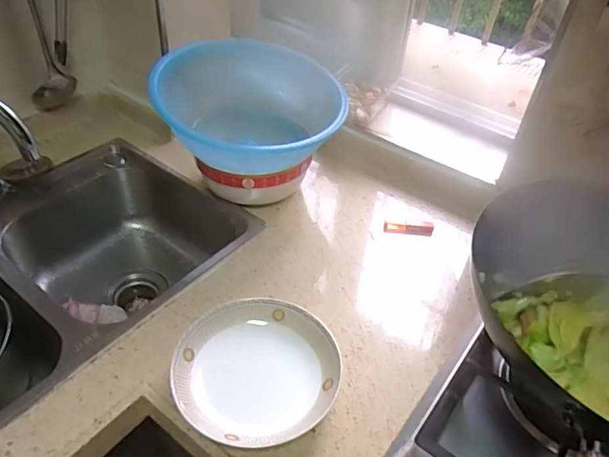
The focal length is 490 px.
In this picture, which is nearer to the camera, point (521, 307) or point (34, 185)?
point (521, 307)

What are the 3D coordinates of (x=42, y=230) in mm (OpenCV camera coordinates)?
(-460, 3, 866)

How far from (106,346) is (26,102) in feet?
2.046

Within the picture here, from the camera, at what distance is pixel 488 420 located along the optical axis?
56.4cm

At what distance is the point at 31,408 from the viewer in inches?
21.93

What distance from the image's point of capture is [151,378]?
0.589m

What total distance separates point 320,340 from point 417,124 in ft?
1.906

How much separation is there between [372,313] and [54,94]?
758 mm

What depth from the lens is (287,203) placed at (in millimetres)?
861

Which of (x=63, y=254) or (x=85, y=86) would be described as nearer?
(x=63, y=254)

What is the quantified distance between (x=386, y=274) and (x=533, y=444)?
0.967ft

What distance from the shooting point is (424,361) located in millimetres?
631

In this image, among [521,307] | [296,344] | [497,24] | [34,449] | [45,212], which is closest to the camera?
[521,307]

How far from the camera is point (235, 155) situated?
73.7cm

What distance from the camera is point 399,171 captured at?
927mm

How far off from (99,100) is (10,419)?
731 mm

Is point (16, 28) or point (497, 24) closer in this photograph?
point (16, 28)

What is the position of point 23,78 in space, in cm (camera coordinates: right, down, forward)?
(-54.4, -29.1, 95.6)

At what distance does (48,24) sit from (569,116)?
0.905 metres

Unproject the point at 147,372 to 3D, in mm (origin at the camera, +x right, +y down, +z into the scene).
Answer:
(-189, 173, 595)

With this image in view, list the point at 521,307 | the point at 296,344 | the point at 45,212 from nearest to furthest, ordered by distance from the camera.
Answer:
the point at 521,307
the point at 296,344
the point at 45,212

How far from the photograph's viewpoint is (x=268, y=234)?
0.794 metres

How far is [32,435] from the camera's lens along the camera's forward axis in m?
0.528
